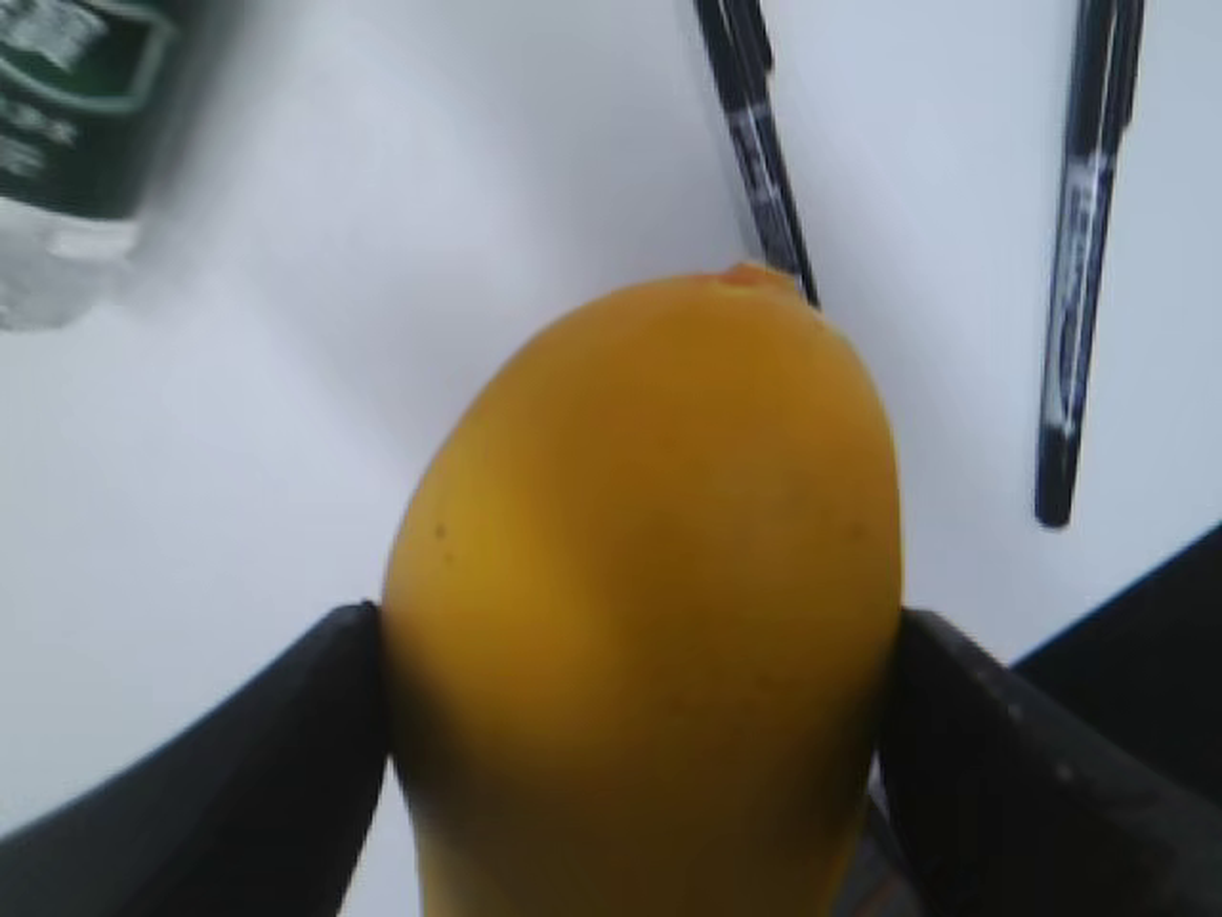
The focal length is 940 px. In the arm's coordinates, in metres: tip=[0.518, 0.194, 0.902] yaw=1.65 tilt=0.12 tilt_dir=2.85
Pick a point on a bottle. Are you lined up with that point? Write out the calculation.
Bottle: pixel (90, 67)
Where the gripper would land: (632, 703)
Offset right in the image: about -0.089 m
Offset up in the image: about 0.081 m
Image right, in the arm's axes = (cos(yaw), sin(yaw)) = (cos(1.65), sin(1.65)) = (-0.079, 0.997)
Image up, in the arm's axes = (-sin(yaw), cos(yaw)) = (-0.997, -0.079)
Move = offset right * image right + offset up * image up = -0.089 * (-0.079, 0.997) + 0.081 * (-0.997, -0.079) = (-0.074, -0.095) m
Goal = tip + move = (0.518, 0.194) + (-0.074, -0.095) = (0.444, 0.099) m
Distance to move = sqrt((-0.074)^2 + (-0.095)^2) = 0.120 m
Lined up (within 0.02 m)? 0.120 >= 0.02, so no
